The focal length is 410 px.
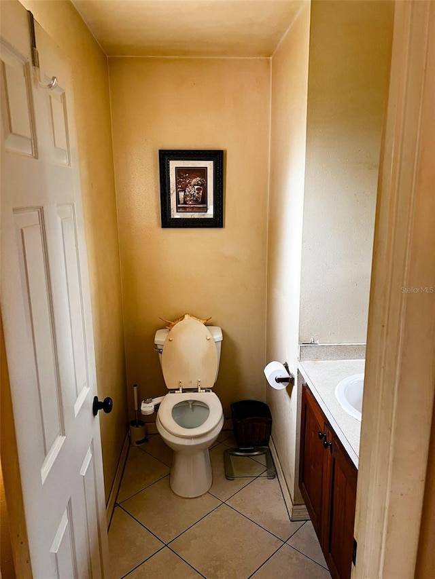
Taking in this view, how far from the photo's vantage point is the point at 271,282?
2602 millimetres

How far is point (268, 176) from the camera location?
2588 millimetres

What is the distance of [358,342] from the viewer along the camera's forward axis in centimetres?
203

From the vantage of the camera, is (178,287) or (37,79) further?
(178,287)

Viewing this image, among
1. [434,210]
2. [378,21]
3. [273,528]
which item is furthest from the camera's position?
[273,528]

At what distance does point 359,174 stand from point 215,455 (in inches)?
75.9

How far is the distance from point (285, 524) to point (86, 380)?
144 cm

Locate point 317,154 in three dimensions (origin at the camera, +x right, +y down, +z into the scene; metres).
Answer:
(0.44, -0.60, 1.82)

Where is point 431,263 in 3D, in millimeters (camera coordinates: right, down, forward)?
(344, -42, 663)

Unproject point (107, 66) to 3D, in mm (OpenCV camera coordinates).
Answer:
(-638, -1299, 2391)

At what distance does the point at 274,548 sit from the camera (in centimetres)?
198

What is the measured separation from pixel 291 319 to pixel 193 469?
3.37ft

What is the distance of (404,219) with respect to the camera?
655 mm

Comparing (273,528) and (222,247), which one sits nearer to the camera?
(273,528)

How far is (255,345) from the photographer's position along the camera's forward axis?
9.32 ft

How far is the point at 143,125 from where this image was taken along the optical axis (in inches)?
97.6

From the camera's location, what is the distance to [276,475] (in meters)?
2.47

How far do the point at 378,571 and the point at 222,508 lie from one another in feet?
5.37

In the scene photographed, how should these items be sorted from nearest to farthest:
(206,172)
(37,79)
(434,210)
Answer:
1. (434,210)
2. (37,79)
3. (206,172)

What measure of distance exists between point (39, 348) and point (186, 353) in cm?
165

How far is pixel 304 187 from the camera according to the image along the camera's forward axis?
1.86 metres

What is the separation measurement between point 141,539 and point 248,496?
62 cm

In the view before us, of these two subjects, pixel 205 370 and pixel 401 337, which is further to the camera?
pixel 205 370
